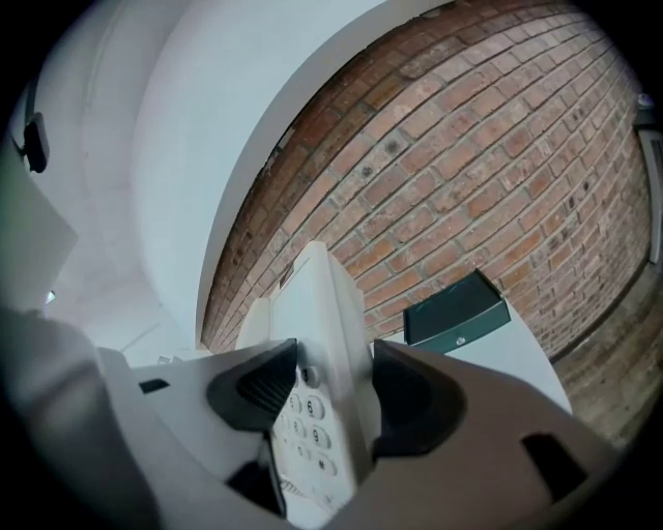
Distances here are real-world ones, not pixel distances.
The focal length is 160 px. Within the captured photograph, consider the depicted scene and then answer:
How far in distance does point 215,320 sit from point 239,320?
45.5cm

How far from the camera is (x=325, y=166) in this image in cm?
37.9

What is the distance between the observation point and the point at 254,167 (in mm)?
368

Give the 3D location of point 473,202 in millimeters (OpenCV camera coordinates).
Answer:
(337, -150, 286)

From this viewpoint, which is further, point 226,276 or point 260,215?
point 226,276

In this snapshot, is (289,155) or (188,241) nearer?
(289,155)

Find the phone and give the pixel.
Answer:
[315, 311]

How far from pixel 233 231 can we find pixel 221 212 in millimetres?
201

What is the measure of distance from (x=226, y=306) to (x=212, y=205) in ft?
2.545

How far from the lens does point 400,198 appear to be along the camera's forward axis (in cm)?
34.9

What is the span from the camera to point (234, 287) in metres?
0.765

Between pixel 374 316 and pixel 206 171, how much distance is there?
0.708 meters

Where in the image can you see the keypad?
[303, 419]

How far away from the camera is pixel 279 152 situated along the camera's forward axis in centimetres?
40.1

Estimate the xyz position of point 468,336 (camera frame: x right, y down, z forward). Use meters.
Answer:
(0.299, 0.159, 0.264)

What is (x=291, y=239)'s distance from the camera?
509 mm

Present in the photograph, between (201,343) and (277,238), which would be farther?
(201,343)

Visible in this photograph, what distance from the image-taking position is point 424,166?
0.300 m

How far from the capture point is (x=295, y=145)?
37.8cm
